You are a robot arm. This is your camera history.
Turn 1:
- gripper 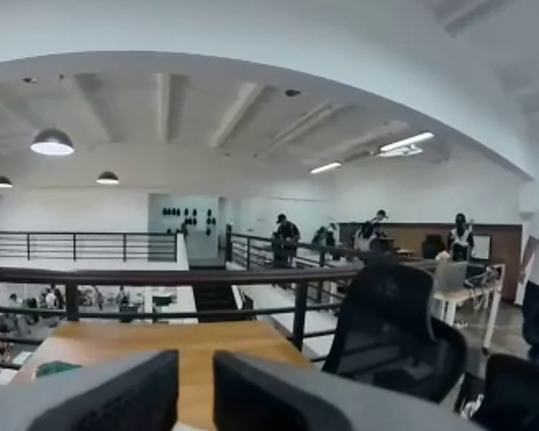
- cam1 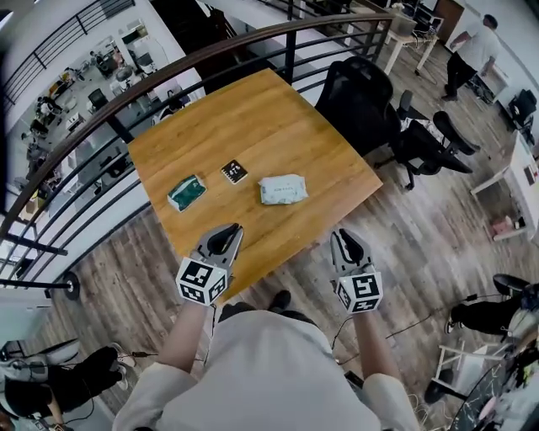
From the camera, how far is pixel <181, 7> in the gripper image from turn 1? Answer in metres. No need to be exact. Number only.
1.1

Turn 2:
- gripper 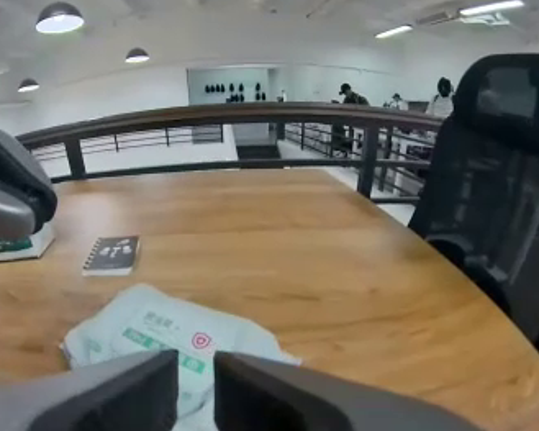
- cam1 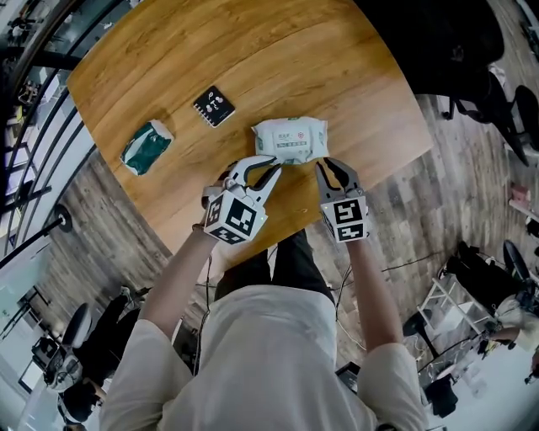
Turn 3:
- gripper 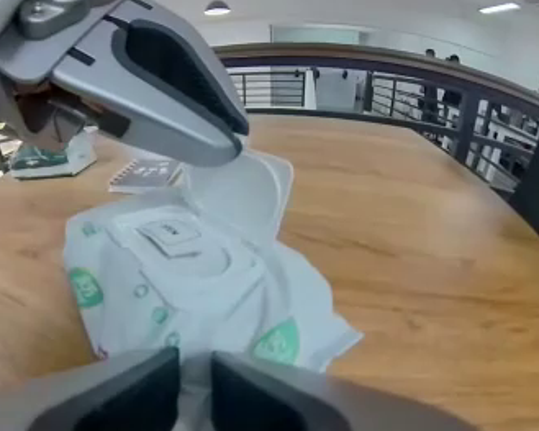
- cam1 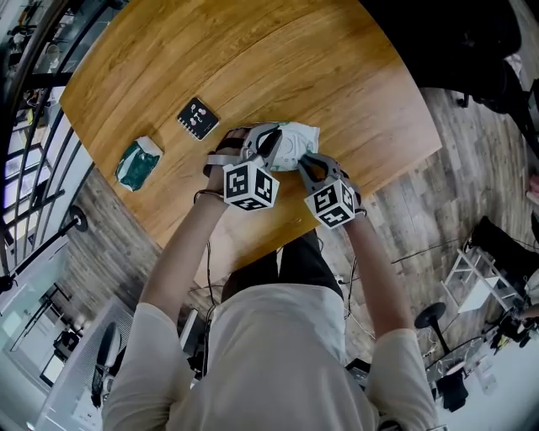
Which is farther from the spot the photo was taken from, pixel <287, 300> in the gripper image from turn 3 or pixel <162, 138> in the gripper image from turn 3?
pixel <287, 300> in the gripper image from turn 3

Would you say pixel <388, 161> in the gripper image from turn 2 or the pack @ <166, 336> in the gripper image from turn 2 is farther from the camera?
pixel <388, 161> in the gripper image from turn 2

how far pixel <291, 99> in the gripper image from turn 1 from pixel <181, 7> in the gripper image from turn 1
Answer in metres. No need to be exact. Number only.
3.3

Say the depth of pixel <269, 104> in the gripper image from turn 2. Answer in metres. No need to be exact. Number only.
0.9

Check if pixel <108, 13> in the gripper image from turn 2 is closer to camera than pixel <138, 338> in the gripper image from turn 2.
No.

